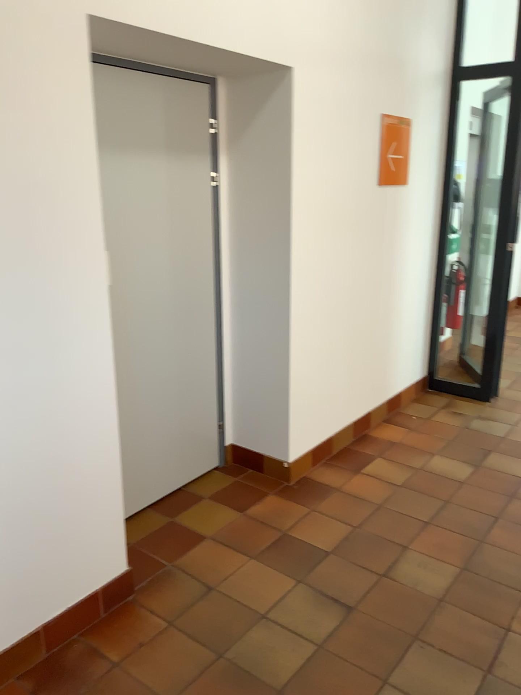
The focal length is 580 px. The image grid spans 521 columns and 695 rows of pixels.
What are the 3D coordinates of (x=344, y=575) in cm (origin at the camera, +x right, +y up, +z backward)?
(36, -98, -240)

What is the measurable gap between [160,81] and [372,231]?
1.62 m

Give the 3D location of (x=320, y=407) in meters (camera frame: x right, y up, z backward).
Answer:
(0.36, -0.40, -3.41)

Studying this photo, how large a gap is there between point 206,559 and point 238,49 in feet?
7.14

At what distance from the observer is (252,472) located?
10.7ft

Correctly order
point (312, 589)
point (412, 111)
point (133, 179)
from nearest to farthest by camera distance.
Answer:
point (312, 589), point (133, 179), point (412, 111)

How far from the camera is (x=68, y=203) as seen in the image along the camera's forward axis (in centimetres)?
184

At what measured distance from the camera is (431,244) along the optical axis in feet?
14.4

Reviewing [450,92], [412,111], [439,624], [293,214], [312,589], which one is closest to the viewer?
[439,624]

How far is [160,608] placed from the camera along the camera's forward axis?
221 centimetres

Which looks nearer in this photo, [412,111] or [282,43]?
[282,43]

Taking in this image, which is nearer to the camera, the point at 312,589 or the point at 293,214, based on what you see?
the point at 312,589

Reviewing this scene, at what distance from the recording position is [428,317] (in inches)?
180

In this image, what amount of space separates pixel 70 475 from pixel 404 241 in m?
2.90

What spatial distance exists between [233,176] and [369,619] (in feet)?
6.88

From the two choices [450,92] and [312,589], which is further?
[450,92]

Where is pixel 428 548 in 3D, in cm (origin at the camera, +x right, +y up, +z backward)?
(76, -93, -258)

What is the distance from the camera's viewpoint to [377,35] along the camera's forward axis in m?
3.30

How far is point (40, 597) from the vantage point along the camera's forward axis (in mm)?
2010

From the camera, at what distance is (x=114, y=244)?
2553 millimetres

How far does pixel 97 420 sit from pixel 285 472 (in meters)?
1.41

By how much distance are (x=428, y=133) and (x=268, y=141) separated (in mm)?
1821

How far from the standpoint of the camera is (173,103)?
2.69 meters
